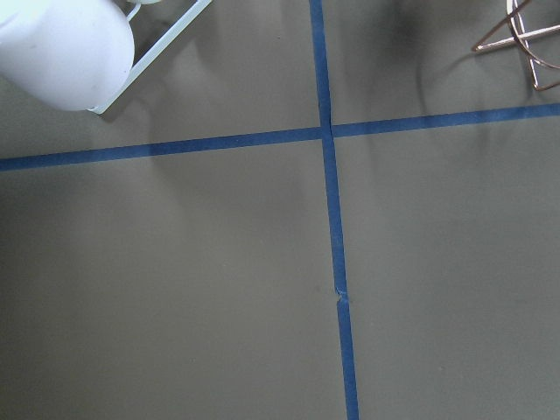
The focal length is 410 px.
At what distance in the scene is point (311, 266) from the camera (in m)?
0.336

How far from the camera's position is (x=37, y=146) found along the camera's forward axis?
0.336 m

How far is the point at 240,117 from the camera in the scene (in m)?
0.331

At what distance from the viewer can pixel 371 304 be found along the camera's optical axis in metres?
0.336

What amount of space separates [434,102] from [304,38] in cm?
11.7

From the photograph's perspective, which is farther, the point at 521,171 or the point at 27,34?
the point at 521,171

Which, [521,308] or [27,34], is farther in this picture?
[521,308]

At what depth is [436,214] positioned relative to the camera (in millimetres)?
332

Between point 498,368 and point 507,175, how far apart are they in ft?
0.525

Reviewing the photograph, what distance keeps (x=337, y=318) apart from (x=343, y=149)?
140mm

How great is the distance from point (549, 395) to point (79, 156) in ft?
1.437

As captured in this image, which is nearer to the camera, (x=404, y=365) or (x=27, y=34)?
(x=27, y=34)

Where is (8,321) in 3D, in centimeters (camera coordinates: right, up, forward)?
(-23.1, -9.3, 34.4)

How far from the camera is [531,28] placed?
323 millimetres

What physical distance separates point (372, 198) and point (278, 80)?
12.2 cm

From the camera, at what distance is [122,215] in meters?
0.337

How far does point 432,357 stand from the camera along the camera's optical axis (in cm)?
33.7

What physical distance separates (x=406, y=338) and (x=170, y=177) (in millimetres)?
236

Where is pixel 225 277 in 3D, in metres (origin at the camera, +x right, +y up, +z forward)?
(-0.046, -0.054, 0.338)

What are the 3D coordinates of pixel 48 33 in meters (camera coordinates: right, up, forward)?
(-0.106, 0.081, 0.185)

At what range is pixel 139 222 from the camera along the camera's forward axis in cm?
33.7
